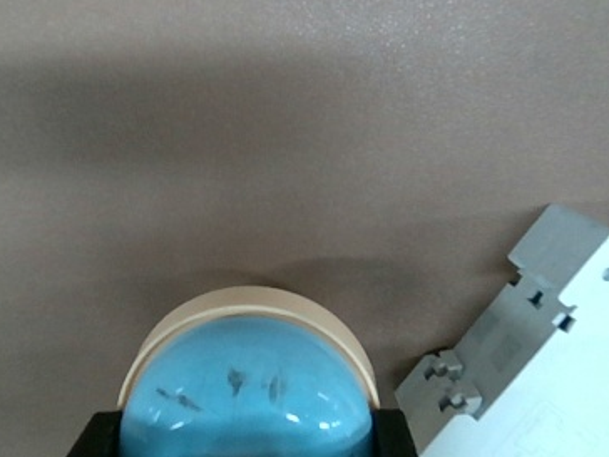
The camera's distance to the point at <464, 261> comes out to 18.4 cm.
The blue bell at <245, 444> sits 12.9 cm from the camera.
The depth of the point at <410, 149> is 17.6 cm.
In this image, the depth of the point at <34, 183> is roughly 17.5 cm.
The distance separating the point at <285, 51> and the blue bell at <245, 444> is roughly 9.8 cm.
